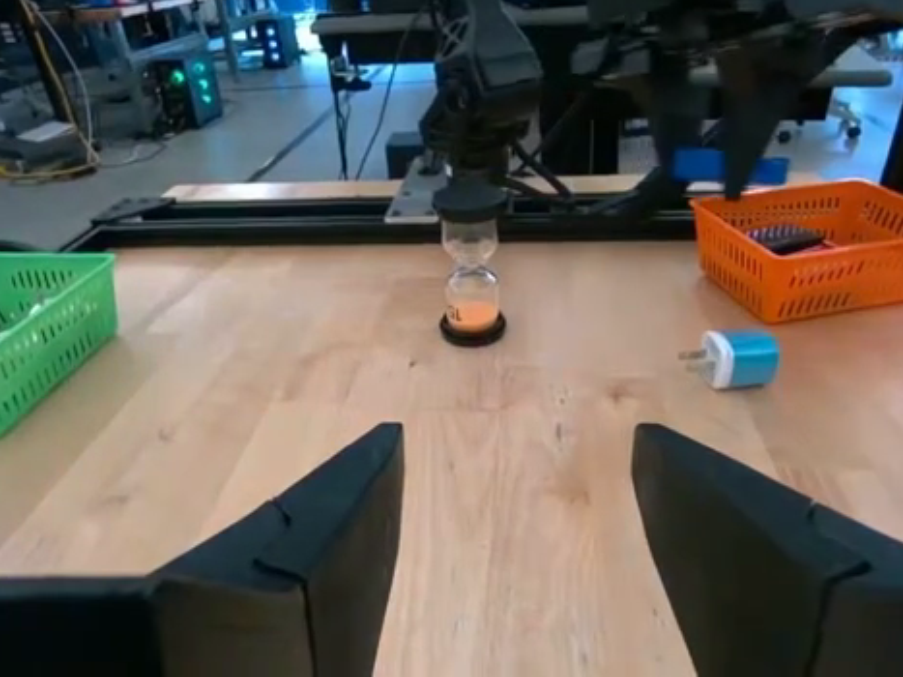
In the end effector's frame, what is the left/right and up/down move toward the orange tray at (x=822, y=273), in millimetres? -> right: 220, down: 43
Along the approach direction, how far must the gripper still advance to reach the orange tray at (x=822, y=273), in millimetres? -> 291
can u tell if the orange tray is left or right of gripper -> right
